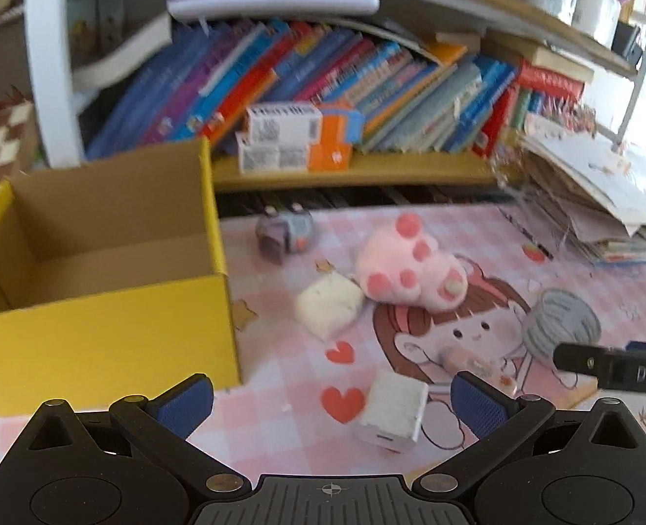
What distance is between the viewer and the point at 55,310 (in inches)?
6.55

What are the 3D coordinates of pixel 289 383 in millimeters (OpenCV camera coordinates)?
(-27, 96, 279)

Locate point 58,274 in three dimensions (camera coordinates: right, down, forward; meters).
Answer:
(-0.304, 0.009, 0.339)

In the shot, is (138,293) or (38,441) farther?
(138,293)

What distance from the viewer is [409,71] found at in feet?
1.553

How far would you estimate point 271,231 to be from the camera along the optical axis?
0.372 meters

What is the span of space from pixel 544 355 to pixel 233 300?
12.23 inches

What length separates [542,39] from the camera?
496mm

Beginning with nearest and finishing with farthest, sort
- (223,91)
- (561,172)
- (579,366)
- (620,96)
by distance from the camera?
(579,366) → (223,91) → (561,172) → (620,96)

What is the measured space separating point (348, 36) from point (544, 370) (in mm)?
460

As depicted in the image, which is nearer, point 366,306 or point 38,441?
point 38,441

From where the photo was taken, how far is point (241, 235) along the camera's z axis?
1.370ft

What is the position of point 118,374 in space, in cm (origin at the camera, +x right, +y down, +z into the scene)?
(-14.3, 7.6, 21.8)

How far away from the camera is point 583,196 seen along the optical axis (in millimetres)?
445

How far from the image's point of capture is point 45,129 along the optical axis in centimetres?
29.1

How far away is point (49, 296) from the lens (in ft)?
1.032

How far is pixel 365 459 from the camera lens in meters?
0.234

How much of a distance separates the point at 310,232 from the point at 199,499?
34.2 cm

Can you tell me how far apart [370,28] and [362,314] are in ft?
1.215

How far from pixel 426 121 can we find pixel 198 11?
377 mm

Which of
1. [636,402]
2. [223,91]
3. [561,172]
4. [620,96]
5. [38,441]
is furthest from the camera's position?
[620,96]

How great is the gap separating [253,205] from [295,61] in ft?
0.663

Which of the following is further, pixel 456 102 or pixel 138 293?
pixel 456 102
